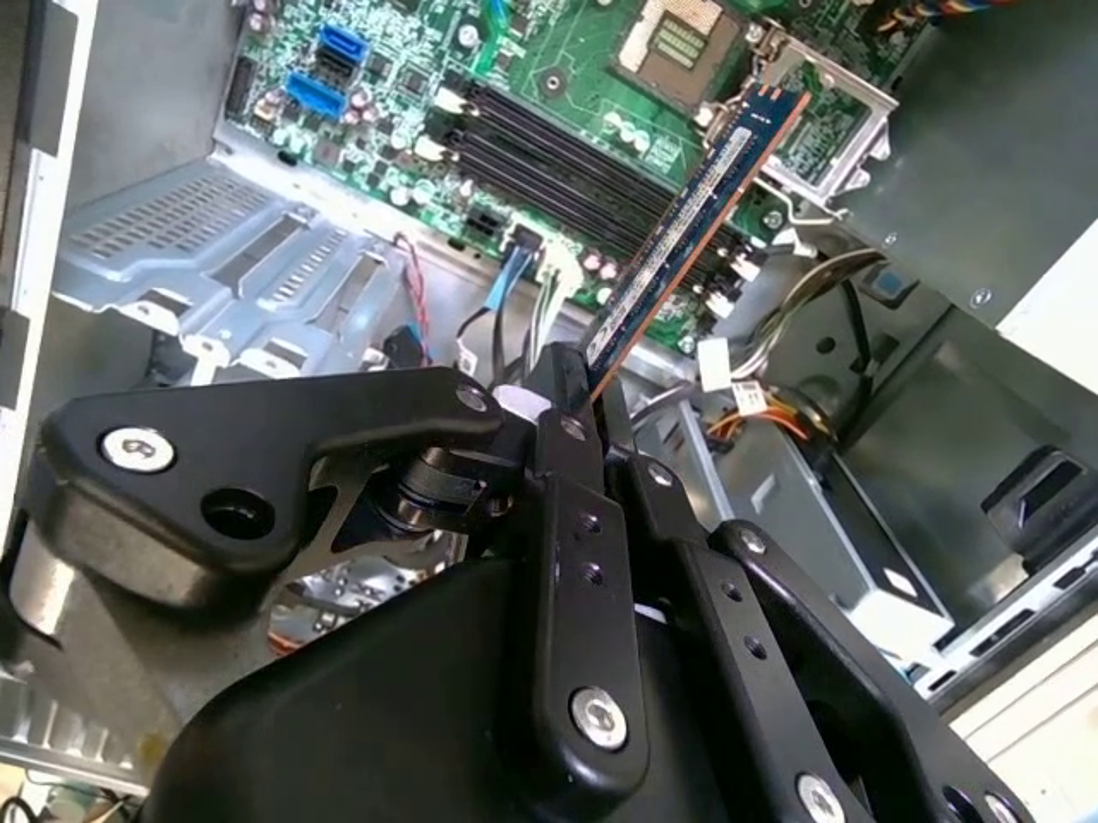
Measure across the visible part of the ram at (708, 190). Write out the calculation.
Actual span: about 6.5 cm
Edge pixels: (586, 359), (782, 90)
Span in pixels = sqrt((782 - 586)^2 + (359 - 90)^2) = 333 px
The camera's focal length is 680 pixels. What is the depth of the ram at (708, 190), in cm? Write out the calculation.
Depth = focal length * actual span / span in pixels = 680 * 6.5 / 333 = 13.3 cm
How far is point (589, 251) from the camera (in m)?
0.316
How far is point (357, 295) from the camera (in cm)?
26.7
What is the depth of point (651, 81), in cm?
28.5
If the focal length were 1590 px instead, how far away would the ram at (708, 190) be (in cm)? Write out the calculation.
Depth = focal length * actual span / span in pixels = 1590 * 6.5 / 333 = 31.0 cm
